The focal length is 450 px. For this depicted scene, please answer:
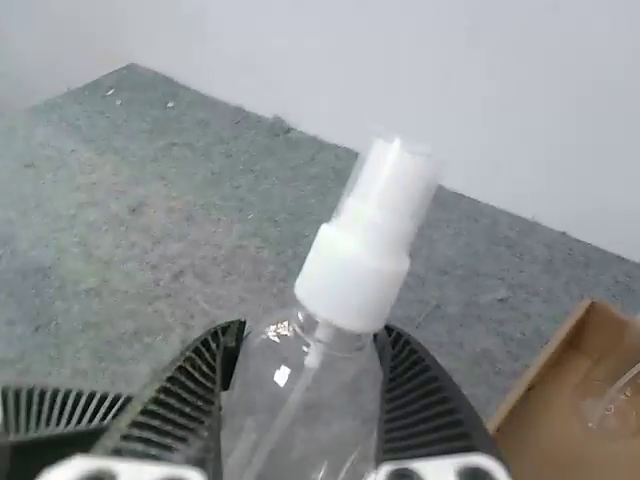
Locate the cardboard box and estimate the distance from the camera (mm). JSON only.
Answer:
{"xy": [565, 401], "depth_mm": 393}

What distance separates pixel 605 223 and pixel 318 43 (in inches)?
16.53

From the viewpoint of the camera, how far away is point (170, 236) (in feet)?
1.50

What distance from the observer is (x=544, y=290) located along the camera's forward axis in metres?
0.49

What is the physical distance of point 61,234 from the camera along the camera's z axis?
1.510ft

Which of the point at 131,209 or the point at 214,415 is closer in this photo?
the point at 214,415

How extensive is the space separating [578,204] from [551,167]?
0.06 metres

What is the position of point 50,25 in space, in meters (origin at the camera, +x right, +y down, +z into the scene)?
(-0.473, -0.366, 0.764)

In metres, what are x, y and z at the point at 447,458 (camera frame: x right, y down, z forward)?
(0.020, 0.038, 0.078)

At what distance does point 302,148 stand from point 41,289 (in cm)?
32.1

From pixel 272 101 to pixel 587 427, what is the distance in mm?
542

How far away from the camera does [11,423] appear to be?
0.13 m

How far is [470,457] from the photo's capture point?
0.257ft

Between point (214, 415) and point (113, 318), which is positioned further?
point (113, 318)

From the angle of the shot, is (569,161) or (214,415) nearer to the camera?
(214,415)

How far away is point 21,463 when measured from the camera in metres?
0.13

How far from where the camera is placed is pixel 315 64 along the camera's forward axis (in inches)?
23.59

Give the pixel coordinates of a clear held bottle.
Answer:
(300, 376)

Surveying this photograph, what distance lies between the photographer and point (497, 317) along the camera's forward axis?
454mm
